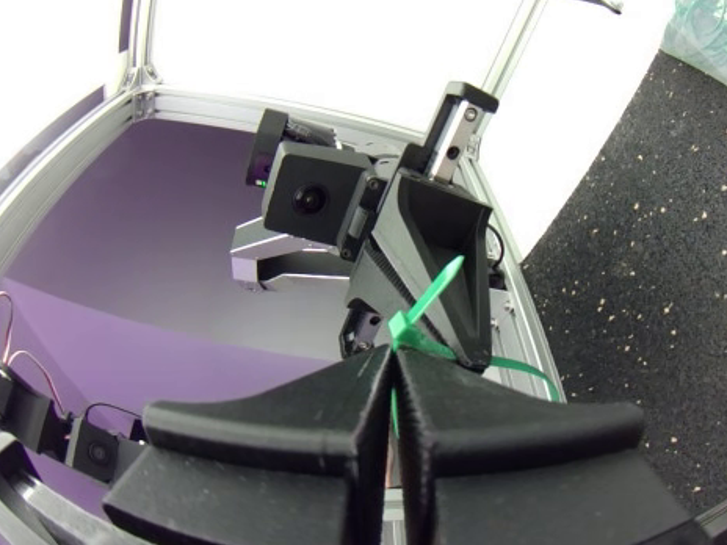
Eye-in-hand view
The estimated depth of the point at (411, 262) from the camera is thirteen centimetres.
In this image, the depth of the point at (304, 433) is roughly four centimetres.
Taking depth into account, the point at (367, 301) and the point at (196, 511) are thirteen centimetres apart.
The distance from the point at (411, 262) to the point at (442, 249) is four centimetres.
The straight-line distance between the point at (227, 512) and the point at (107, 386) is two hundred fifty-five centimetres.
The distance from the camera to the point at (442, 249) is sixteen centimetres.
